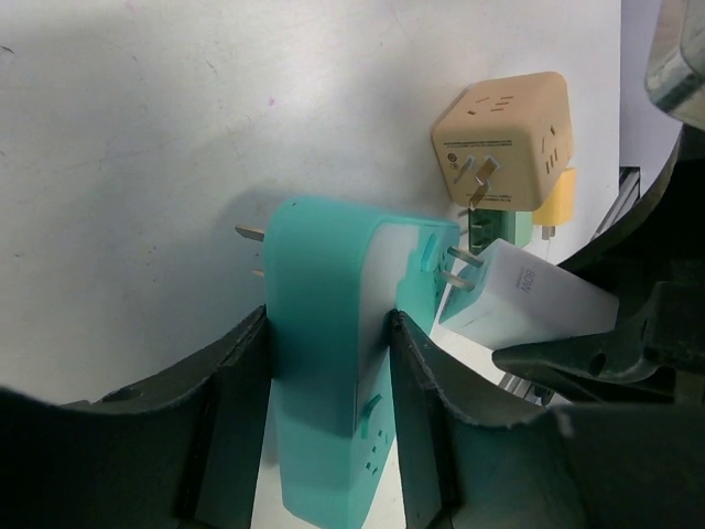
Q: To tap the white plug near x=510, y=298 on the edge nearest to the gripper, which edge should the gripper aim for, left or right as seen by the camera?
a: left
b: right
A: a
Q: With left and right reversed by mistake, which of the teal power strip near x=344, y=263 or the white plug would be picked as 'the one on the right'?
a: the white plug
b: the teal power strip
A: b
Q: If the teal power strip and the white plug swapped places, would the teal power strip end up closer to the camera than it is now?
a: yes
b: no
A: b
